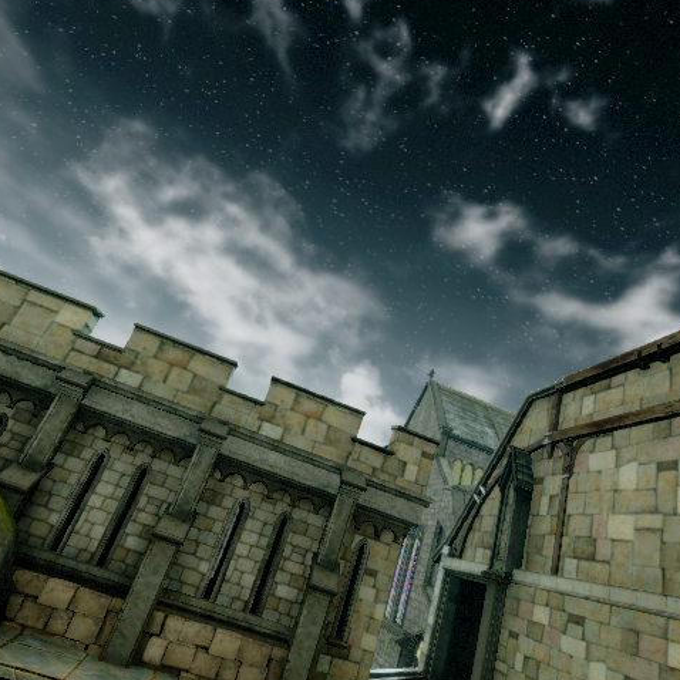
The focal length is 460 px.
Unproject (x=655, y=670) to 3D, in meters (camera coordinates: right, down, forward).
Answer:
(5.78, 6.10, 7.88)

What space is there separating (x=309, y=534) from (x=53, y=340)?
7469mm

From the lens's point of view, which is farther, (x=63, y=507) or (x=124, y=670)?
(x=63, y=507)

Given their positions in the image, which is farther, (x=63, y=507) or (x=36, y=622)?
(x=63, y=507)

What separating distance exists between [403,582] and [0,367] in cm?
2920

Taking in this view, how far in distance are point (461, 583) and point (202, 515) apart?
36.3 ft

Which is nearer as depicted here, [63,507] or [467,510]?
[63,507]

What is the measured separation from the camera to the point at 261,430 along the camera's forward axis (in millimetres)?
11023

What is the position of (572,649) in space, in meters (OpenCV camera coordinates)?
(5.23, 7.00, 9.72)

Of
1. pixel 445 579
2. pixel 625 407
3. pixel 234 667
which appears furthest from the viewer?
pixel 445 579

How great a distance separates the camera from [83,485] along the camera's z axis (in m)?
9.89

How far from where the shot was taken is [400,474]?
450 inches

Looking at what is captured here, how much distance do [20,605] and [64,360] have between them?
5031mm

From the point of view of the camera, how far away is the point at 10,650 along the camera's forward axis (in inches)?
299

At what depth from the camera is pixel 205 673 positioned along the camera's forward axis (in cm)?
889

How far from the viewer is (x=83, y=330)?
11.0 m

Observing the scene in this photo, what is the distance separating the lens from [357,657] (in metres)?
9.87

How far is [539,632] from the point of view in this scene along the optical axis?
1082 cm

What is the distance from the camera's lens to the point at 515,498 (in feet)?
44.8

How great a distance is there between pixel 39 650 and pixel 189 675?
9.10ft

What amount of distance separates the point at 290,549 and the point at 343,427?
3150mm

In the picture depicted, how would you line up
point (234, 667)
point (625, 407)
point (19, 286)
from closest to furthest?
point (234, 667)
point (19, 286)
point (625, 407)

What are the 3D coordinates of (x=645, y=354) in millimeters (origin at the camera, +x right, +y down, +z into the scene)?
(7838, 444, 11523)
